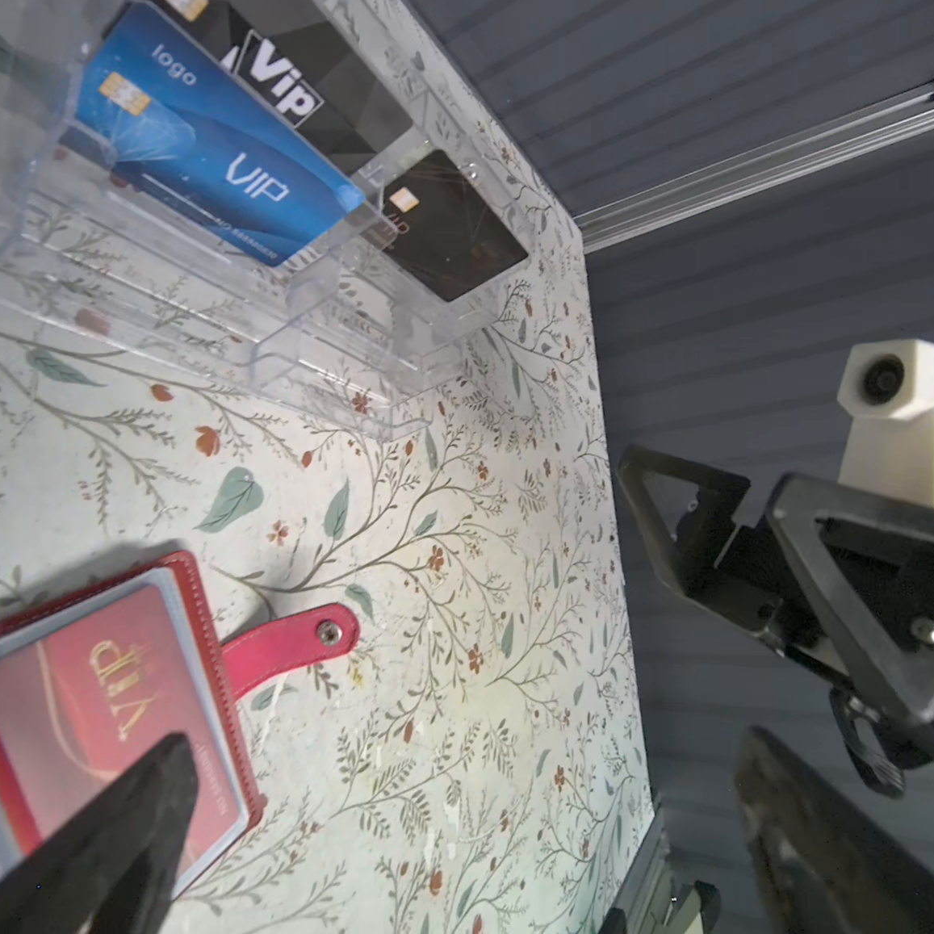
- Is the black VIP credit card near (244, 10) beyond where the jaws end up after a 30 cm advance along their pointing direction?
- Nope
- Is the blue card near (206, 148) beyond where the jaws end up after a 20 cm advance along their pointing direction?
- Nope
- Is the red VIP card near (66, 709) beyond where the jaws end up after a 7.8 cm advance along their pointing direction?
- Nope
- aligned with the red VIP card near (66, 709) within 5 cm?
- Nope
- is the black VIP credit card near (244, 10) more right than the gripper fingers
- Nope
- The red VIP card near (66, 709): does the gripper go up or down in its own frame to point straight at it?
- Down
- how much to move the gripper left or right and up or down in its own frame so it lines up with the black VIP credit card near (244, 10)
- Left by 6.4 cm; up by 12.4 cm
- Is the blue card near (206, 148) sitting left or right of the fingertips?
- Left
